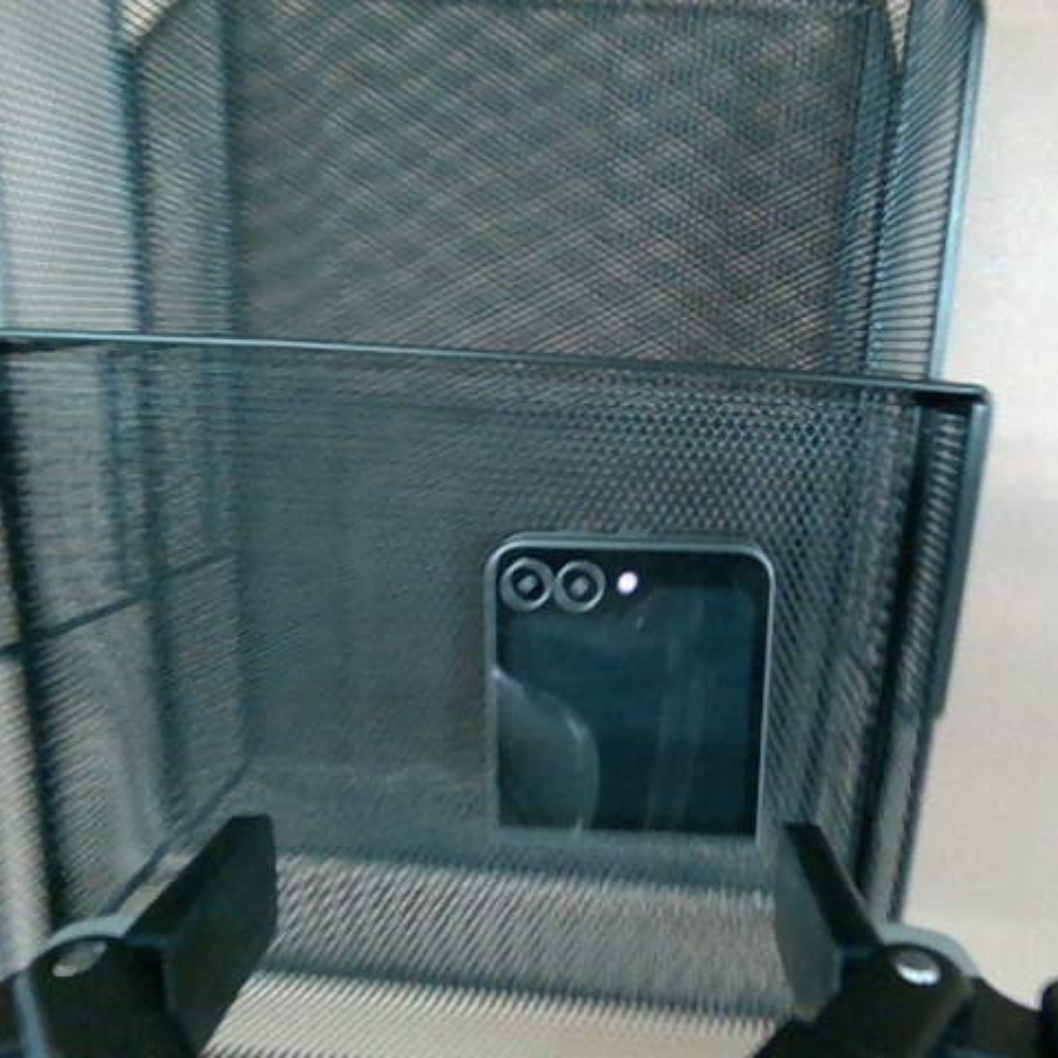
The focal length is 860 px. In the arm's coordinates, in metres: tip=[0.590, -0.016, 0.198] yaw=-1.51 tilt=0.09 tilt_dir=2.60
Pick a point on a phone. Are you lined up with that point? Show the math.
Phone: pixel (624, 644)
Spot straight below the gripper: (557, 722)
Gap right in the image ≈ 0.017 m
Gap up in the image ≈ 0.021 m
Image right, in the arm's axes = (cos(yaw), sin(yaw)) = (cos(-1.51), sin(-1.51)) = (0.061, -0.998)
Image up, in the arm's axes = (-sin(yaw), cos(yaw)) = (0.998, 0.061)
Move = gap right * image right + gap up * image up = 0.017 * (0.061, -0.998) + 0.021 * (0.998, 0.061) = (0.022, -0.016) m
Goal = tip + move = (0.590, -0.016) + (0.022, -0.016) = (0.612, -0.032) m
Distance to move = sqrt(0.022^2 + (-0.016)^2) = 0.027 m
Lined up (within 0.02 m)? 0.027 >= 0.02, so no
